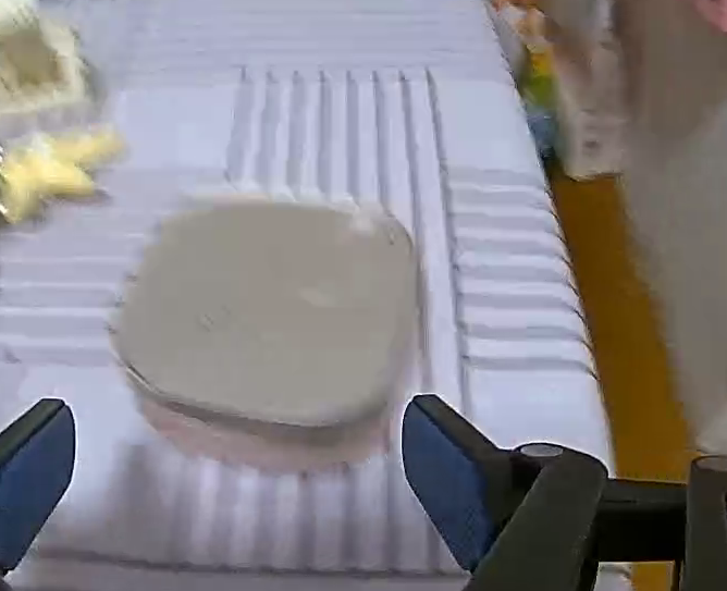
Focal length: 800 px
how far away is the striped table at (336, 89) from the camera in this shot
Give it in cm.

30.3cm.

how far away is the grey disc at (271, 318) from the camera in this shot
Give it in cm.

20.3cm.

how far away is the surface at (386, 379) from the camera in this shot
Give it in cm.

19.3cm.

how far away is the surface at (620, 144) from the camera in this shot
Give it in cm.

117.3cm.

how far away is the surface at (220, 569) from the camera in this shot
Give it in cm.

18.6cm.

